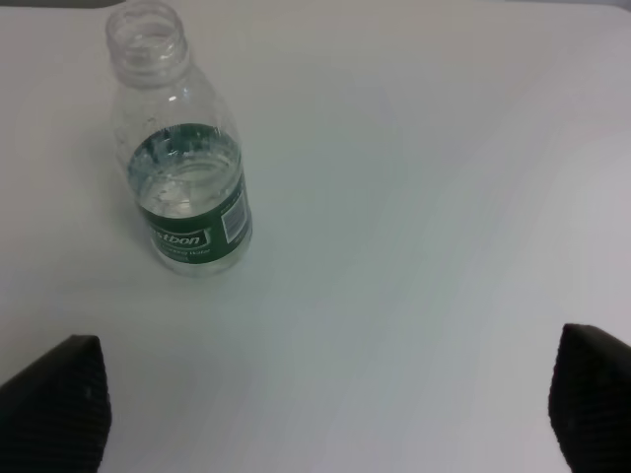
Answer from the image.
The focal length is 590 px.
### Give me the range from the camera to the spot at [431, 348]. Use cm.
About 33.8 cm from the camera.

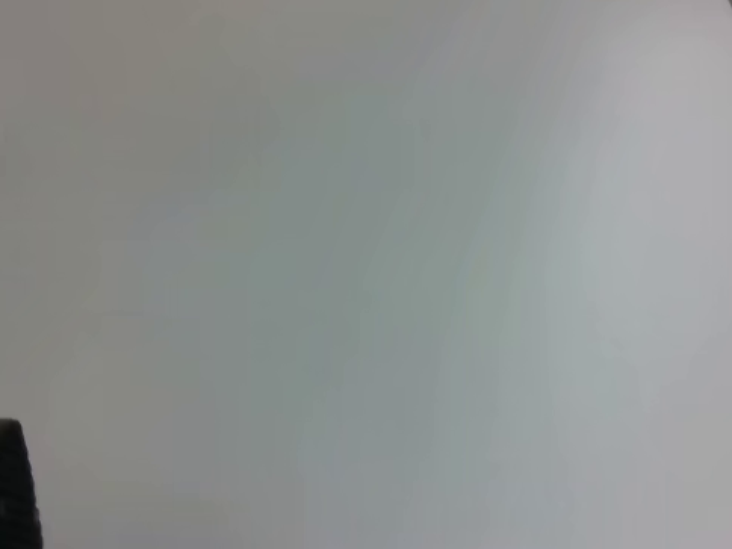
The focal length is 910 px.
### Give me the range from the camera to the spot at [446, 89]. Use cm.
About 49.2 cm from the camera.

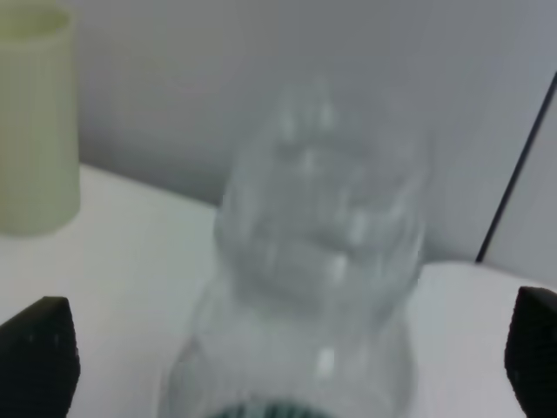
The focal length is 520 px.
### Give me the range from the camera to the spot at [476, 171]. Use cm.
About 36.9 cm from the camera.

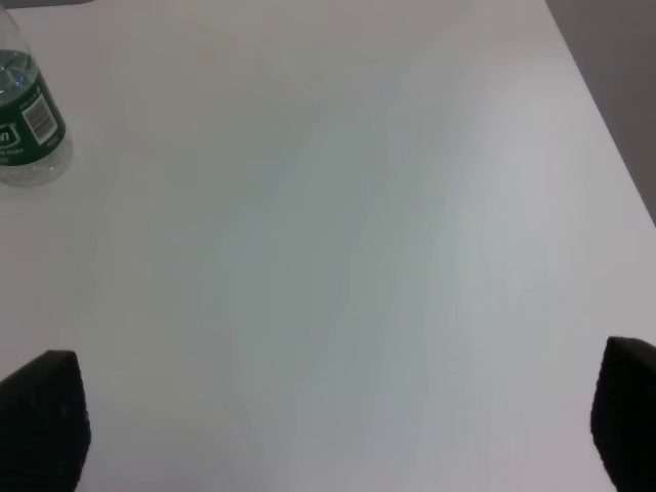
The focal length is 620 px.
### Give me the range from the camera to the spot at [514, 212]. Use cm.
About 44.0 cm from the camera.

